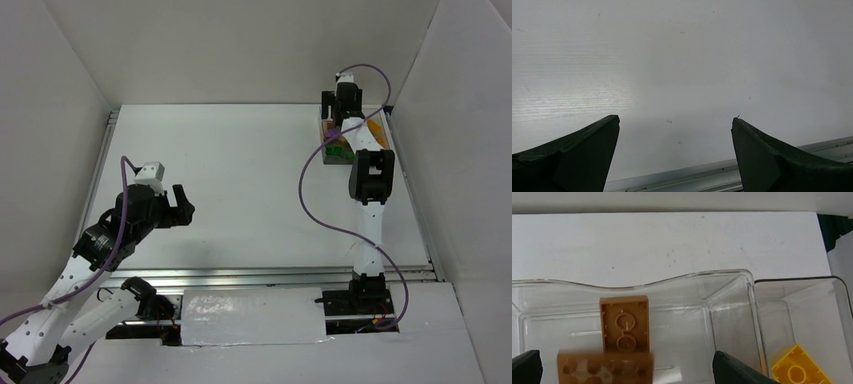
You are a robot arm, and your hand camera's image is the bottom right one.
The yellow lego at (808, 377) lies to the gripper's right.
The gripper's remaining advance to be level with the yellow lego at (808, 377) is 0.9in.
